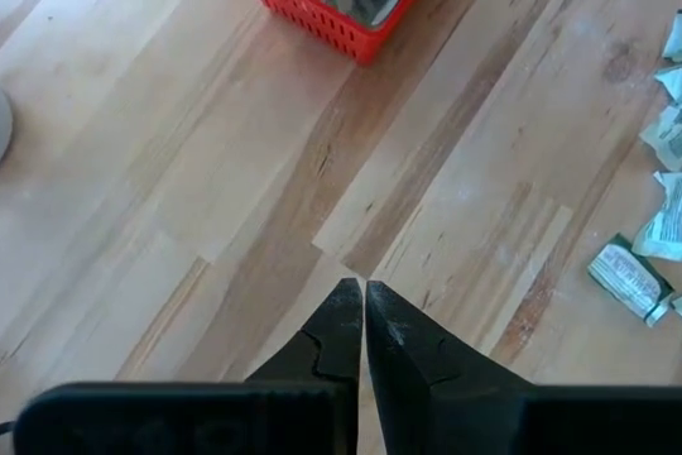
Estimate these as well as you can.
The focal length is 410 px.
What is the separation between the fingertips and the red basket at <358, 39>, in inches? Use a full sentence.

The red basket at <358, 39> lies roughly 7.8 in from the fingertips.

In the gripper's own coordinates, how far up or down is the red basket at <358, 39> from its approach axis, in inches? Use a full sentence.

The up/down move of the end effector in its own frame that lines it up with the red basket at <358, 39> is 3.2 in up.

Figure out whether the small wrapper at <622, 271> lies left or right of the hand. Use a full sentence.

Relative to the end effector, the small wrapper at <622, 271> falls on the right.

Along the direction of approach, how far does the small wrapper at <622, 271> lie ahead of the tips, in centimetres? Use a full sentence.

In the pointing direction, the distance still to close between the jaws and the small wrapper at <622, 271> is 13.4 cm.

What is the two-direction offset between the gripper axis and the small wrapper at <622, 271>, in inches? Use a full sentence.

To line the gripper up with the small wrapper at <622, 271> in its own frame, it should move 6.8 in right and 2.1 in down.

